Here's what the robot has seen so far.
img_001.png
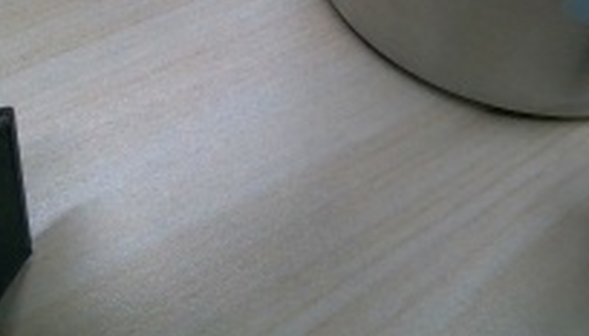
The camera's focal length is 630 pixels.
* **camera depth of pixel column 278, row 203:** 10.2 cm.
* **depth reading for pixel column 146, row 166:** 10.3 cm.
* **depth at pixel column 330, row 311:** 9.5 cm.
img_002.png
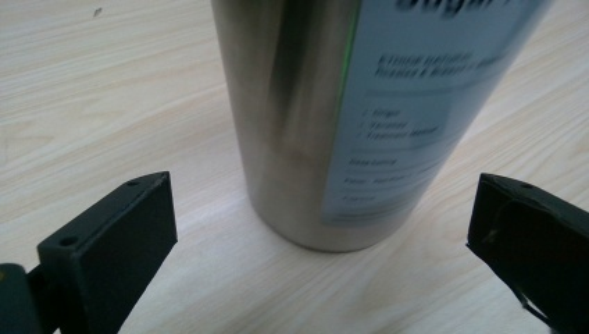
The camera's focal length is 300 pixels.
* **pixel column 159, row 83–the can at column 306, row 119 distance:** 16.7 cm.
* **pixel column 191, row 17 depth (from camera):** 26.3 cm.
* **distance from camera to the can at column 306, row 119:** 8.0 cm.
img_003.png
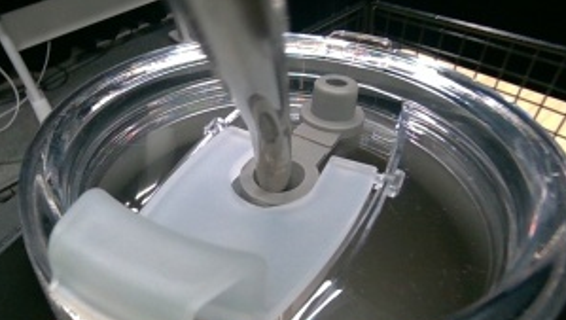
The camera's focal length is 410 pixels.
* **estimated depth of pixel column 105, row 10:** 168.7 cm.
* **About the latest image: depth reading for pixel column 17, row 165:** 138.8 cm.
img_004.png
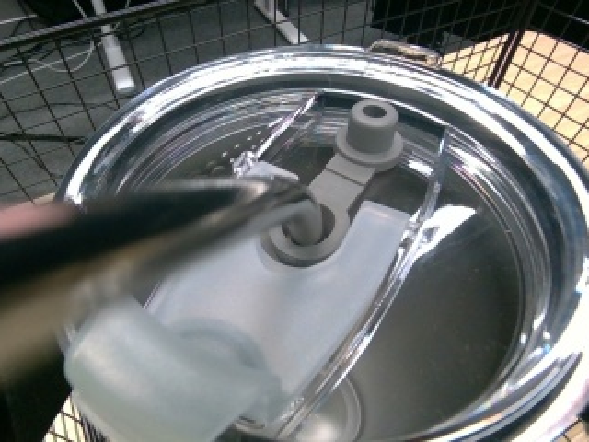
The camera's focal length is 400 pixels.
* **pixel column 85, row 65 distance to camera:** 157.9 cm.
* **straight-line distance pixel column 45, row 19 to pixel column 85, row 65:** 33.8 cm.
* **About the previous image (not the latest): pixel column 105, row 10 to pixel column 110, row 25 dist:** 33.5 cm.
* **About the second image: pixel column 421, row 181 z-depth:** 10.5 cm.
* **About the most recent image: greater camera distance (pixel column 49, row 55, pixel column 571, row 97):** Pixel column 49, row 55.
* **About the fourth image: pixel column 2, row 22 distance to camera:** 162.0 cm.
